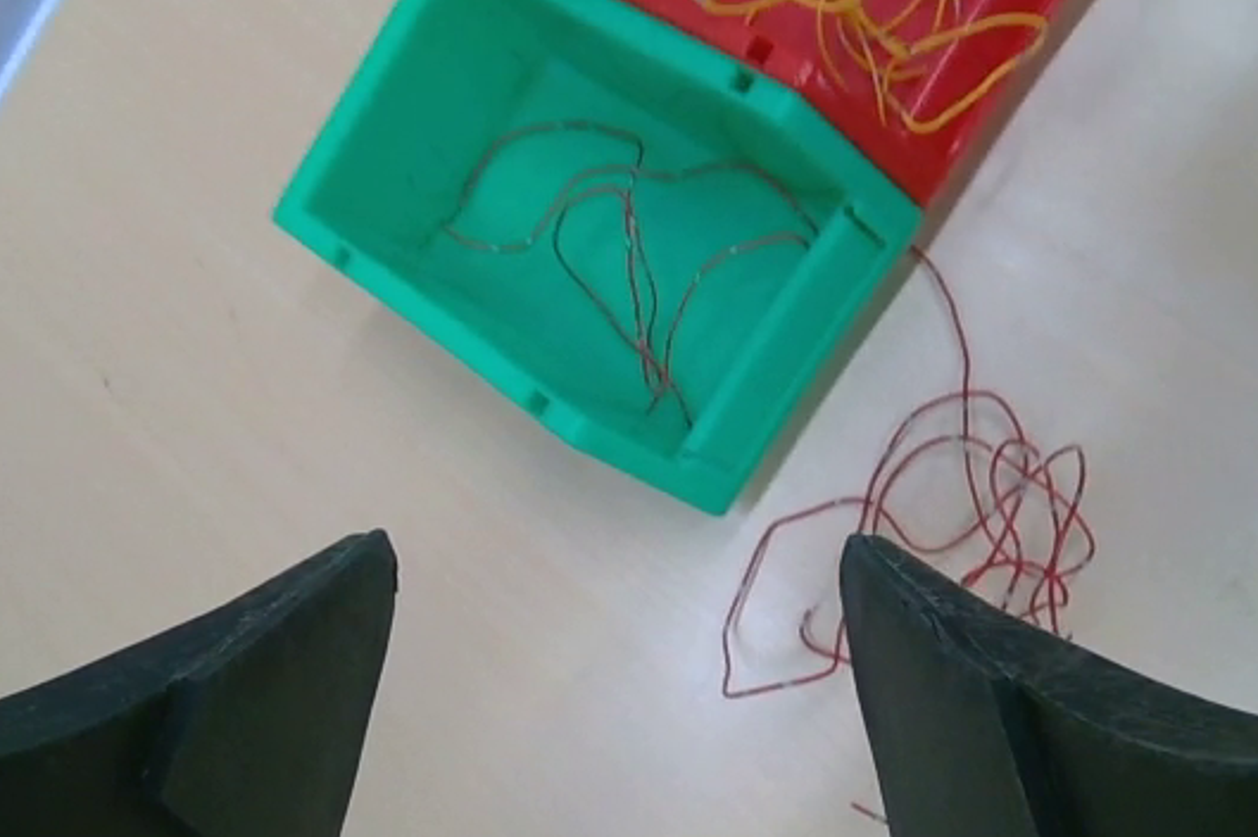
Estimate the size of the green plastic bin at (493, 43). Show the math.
Actual span ≈ 18.2 cm
Edges: (366, 58), (821, 361)
Apparent span = sqrt((821 - 366)^2 + (361 - 58)^2) = 547 px
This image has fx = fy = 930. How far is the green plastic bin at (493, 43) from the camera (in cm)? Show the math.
Depth = focal length * actual span / apparent span = 930 * 18.2 / 547 = 30.9 cm
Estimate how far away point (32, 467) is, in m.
0.453
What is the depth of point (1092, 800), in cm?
6.6
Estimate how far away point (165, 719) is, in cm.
8.1
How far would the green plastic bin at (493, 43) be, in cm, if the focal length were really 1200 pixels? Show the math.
Depth = focal length * actual span / apparent span = 1200 * 18.2 / 547 = 39.9 cm
